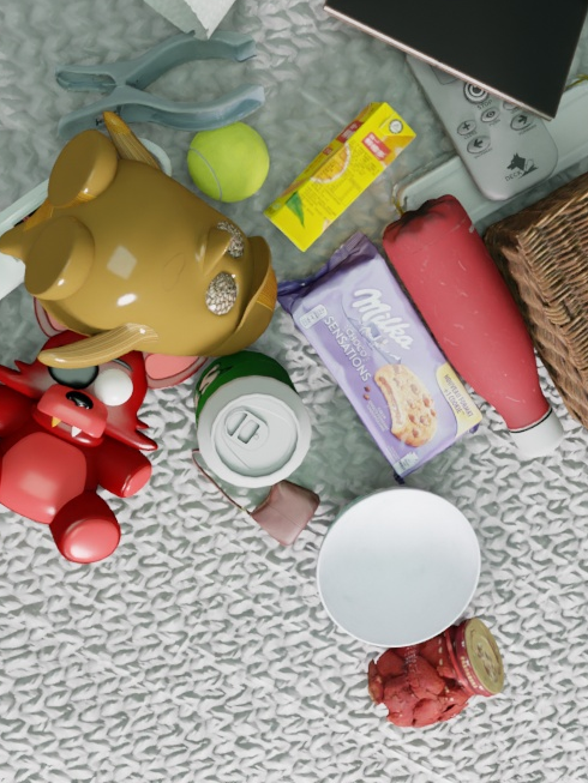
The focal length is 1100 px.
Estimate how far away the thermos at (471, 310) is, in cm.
92.7
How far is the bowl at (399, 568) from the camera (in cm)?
97.9
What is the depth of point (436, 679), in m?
0.951
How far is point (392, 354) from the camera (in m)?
0.922
